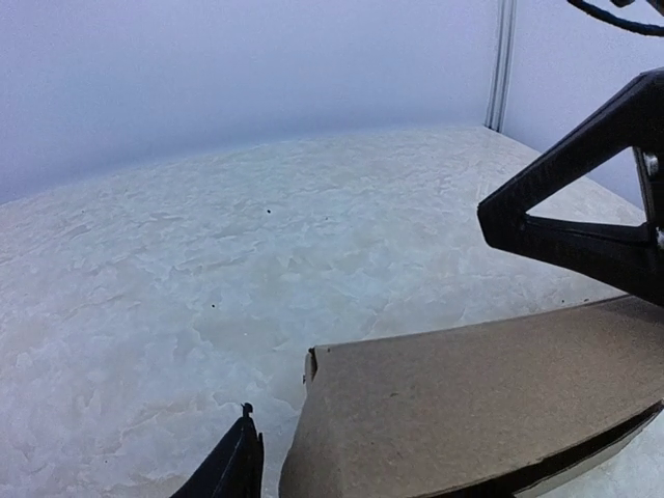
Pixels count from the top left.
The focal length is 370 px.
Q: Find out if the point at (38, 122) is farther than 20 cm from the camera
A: yep
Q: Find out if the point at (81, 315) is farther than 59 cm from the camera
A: nope
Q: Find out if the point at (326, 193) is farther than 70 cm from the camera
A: nope
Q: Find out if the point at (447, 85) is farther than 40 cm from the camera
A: yep
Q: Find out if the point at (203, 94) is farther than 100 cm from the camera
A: nope
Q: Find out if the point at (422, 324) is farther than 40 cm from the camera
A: nope
